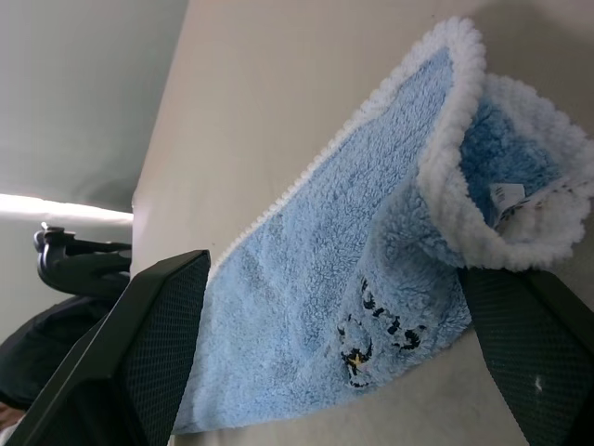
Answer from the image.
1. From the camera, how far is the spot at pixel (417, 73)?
0.115 metres
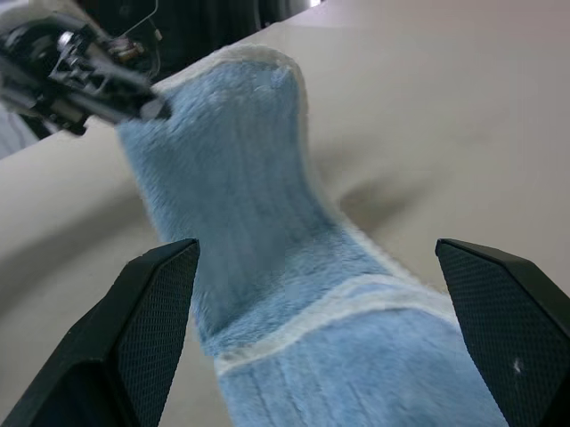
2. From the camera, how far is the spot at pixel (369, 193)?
0.241 metres
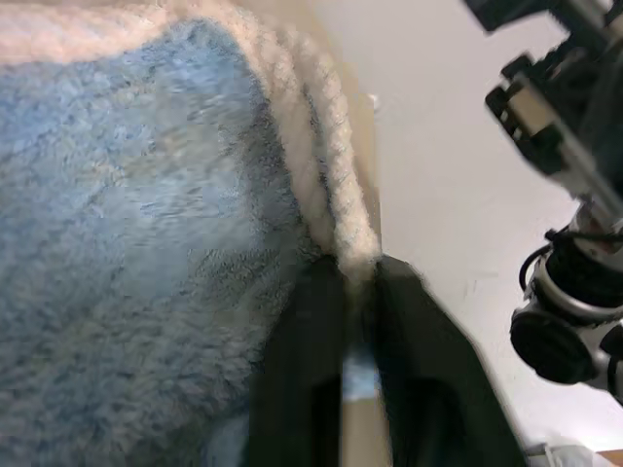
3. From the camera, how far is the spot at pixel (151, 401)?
0.064 metres
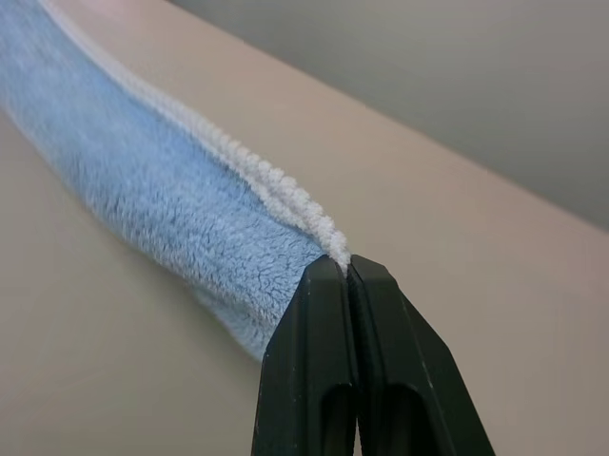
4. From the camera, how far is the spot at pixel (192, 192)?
0.120 metres
